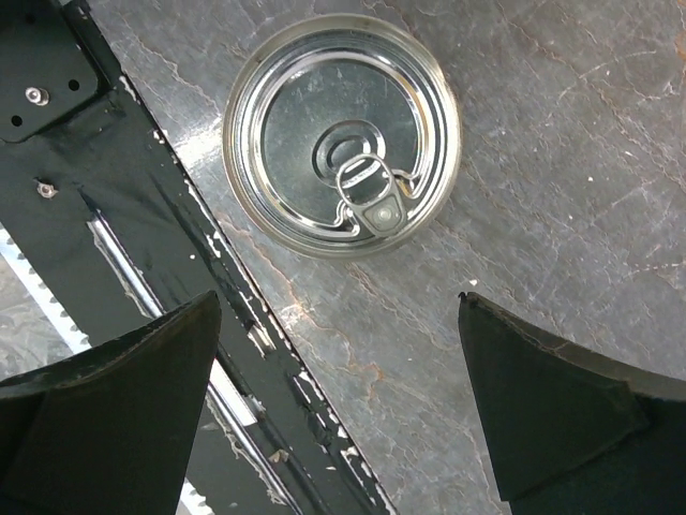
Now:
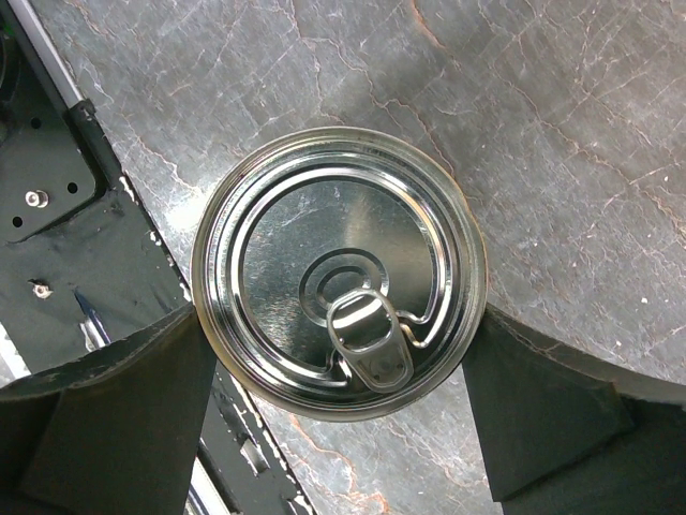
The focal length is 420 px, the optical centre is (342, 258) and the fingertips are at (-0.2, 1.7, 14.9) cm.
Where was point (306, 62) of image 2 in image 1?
out of view
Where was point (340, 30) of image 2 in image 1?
out of view
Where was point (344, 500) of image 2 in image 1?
[344, 372]
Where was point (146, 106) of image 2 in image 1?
[143, 5]
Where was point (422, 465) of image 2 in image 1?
[411, 334]
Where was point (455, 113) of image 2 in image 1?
[434, 14]
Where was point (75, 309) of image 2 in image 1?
[81, 208]
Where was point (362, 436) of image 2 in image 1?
[358, 312]
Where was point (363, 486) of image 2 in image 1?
[360, 358]
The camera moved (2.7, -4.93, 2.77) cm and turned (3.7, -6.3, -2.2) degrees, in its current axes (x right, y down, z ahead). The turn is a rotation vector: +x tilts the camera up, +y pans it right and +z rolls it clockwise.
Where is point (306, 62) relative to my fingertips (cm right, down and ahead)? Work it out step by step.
In image 1: out of view, so can't triangulate
Estimated depth ≈ 22.0 cm
Right of the camera = (x − centre x) × depth / focal length = (306 − 342) × 22.0 / 420 = -1.9 cm
Down from the camera = (y − centre y) × depth / focal length = (62 − 258) × 22.0 / 420 = -10.3 cm
Offset = (right, down, depth) − fingertips = (-1.9, -10.3, 22.0) − (-0.2, 1.7, 14.9) = (-1.7, -12.0, 7.1) cm
Would closing now pinch that exact spot? no
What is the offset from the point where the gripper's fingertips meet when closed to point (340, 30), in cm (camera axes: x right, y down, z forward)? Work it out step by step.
In image 1: out of view, so can't triangulate
Estimated depth ≈ 21.6 cm
Right of the camera = (x − centre x) × depth / focal length = (340 − 342) × 21.6 / 420 = -0.1 cm
Down from the camera = (y − centre y) × depth / focal length = (30 − 258) × 21.6 / 420 = -11.7 cm
Offset = (right, down, depth) − fingertips = (-0.1, -11.7, 21.6) − (-0.2, 1.7, 14.9) = (0.1, -13.4, 6.7) cm
Would closing now pinch that exact spot? no
